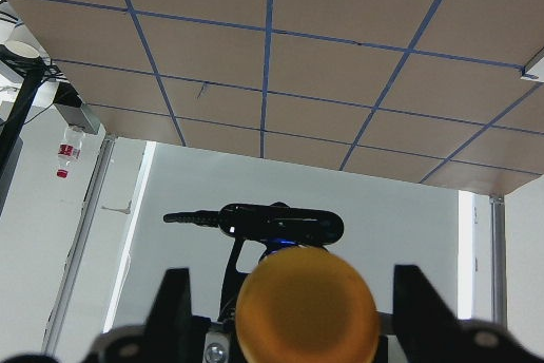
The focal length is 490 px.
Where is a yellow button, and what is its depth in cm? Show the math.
Position in the image: (305, 308)
Opposite edges: (236, 307), (374, 307)
Apparent span = 374 - 236 = 138 px
Real span: about 4.3 cm
Depth = focal length * real span / apparent span = 490 * 4.3 / 138 = 15.3 cm
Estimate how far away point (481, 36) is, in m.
0.76
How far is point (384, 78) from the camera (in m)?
0.93
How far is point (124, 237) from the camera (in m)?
1.97
